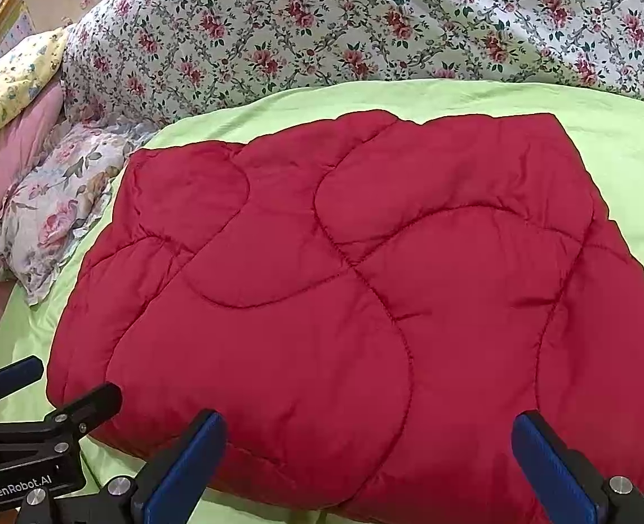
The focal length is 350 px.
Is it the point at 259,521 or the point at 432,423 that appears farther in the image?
the point at 259,521

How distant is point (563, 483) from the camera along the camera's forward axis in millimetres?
55

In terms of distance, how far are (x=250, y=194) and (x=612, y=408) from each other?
0.899 ft

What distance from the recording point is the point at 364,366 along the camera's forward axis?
153mm

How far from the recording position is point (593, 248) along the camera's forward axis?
0.516 feet

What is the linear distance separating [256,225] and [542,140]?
0.226 m

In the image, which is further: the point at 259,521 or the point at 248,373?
the point at 259,521

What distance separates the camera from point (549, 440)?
7.0 cm

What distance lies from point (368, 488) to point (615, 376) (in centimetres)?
12.8

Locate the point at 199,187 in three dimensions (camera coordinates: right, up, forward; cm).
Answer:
(-10.9, 6.8, 29.1)

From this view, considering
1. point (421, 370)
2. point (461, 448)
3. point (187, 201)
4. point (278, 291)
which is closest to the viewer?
point (461, 448)

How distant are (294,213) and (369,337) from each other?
0.105 metres

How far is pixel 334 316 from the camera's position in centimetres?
17.2

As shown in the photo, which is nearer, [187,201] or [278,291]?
[278,291]

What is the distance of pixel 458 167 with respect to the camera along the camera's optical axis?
213 mm

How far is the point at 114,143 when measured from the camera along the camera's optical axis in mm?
596

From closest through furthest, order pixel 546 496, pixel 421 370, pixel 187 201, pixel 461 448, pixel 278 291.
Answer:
pixel 546 496 → pixel 461 448 → pixel 421 370 → pixel 278 291 → pixel 187 201

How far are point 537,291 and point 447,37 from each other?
1.413ft

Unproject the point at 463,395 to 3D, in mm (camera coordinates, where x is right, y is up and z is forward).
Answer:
(61, -57, 133)

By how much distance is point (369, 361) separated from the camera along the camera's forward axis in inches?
6.06

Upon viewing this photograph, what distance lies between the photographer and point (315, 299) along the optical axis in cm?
18.1

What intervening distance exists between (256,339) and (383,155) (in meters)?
0.156

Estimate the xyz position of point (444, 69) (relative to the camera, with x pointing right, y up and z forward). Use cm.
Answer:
(17.5, 30.5, 45.4)
